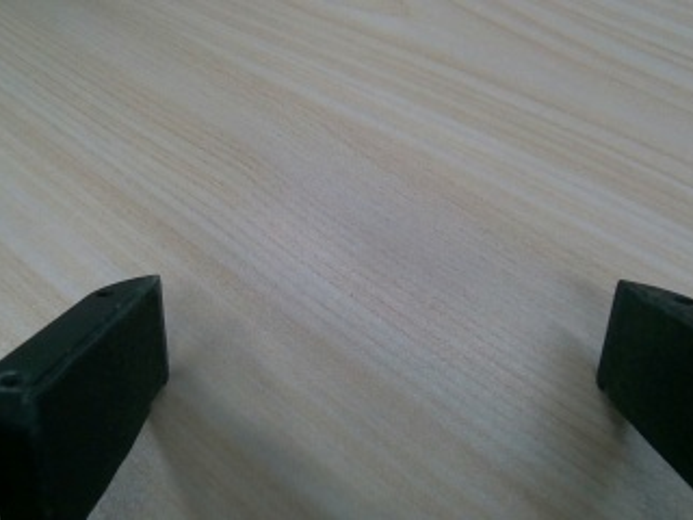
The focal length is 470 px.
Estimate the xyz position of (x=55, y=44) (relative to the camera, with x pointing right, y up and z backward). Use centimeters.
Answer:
(-9.1, 6.8, -14.4)

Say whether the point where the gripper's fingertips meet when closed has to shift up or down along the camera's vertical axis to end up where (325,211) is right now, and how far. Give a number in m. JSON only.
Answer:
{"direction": "up", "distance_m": 0.019}

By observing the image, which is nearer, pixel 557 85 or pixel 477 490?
pixel 477 490

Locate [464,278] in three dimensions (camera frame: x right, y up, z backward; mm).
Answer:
(27, -4, -110)

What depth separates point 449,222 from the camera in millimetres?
117

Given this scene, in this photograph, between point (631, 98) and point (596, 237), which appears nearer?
point (596, 237)

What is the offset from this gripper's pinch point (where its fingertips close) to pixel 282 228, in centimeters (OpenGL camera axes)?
(-2.2, 1.4, -0.3)

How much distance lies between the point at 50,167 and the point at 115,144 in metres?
0.018

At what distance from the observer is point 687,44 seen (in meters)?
0.149

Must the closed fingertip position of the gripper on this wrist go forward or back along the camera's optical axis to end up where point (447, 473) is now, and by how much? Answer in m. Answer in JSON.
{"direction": "back", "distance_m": 0.022}

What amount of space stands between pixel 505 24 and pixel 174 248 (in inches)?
4.89

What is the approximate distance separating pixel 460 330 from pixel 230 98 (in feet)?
0.297

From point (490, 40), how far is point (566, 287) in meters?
0.085

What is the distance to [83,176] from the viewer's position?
0.397 ft

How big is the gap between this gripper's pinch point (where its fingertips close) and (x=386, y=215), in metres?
0.019

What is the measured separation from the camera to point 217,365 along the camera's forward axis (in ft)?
0.326

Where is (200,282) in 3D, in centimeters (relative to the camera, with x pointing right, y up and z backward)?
(-3.4, -0.5, -10.8)

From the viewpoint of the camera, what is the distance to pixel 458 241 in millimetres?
114

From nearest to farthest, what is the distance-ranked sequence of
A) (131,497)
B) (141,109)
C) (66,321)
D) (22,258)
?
(66,321) < (131,497) < (22,258) < (141,109)

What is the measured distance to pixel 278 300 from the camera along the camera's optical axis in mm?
107

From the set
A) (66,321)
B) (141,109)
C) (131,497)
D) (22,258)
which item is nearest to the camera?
(66,321)

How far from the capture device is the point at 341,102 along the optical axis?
0.135m

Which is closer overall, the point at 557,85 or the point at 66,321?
the point at 66,321

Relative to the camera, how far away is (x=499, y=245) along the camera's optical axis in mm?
114

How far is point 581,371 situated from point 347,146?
0.078 meters

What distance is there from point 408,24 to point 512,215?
2.97 inches

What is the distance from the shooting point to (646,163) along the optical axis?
0.416 ft
